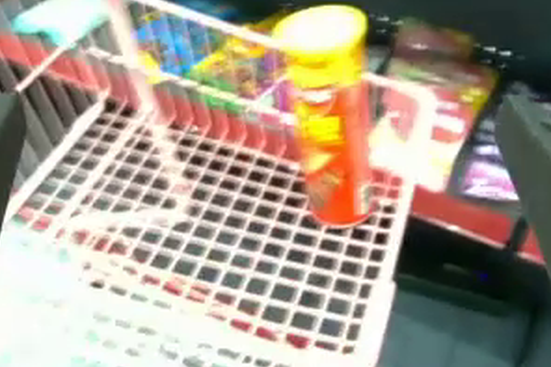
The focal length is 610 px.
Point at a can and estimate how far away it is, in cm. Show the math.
Location: (321, 30)
Endpoints: (296, 117), (369, 114)
Apparent size = √((369 - 296)² + (117 - 114)²) = 73 px
Physical size ≈ 6.1 cm
Depth = focal length · physical size / apparent size = 610 · 6.1 / 73 = 51.0 cm
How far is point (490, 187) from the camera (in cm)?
73.8
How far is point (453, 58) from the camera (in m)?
0.93
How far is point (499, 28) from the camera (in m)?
0.89
